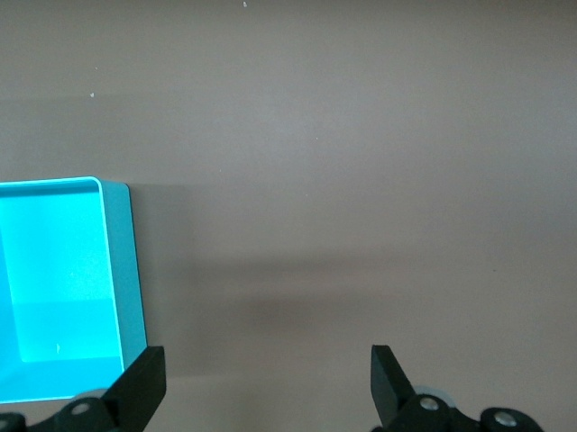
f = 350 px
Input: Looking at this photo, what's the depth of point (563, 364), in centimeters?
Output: 61.4 centimeters
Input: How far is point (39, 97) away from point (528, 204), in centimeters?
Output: 81.8 centimeters
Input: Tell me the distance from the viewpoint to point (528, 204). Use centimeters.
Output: 57.8 centimeters
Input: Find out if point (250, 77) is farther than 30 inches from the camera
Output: no
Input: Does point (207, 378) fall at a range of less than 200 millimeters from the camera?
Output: no
